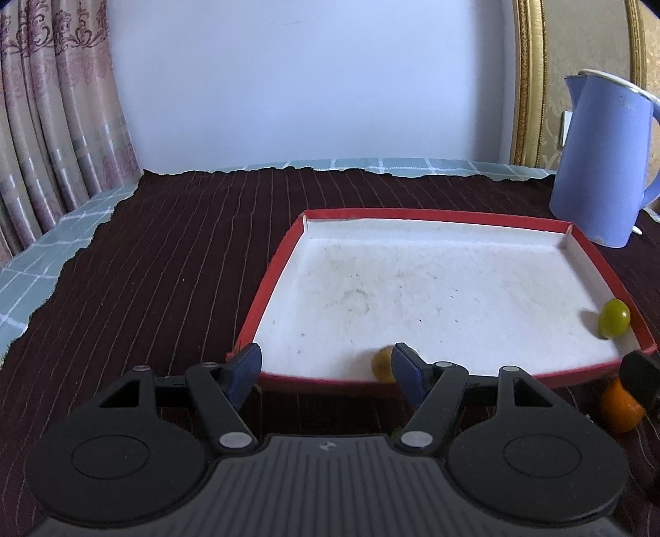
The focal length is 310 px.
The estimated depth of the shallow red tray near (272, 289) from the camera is 239 mm.
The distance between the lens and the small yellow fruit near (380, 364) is 203 mm.
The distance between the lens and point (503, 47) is 512 mm.
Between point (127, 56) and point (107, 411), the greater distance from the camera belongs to point (127, 56).
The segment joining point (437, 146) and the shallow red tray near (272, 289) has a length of 698 mm.
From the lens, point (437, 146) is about 737 mm away.
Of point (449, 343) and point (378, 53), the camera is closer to point (449, 343).
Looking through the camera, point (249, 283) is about 288 mm away.
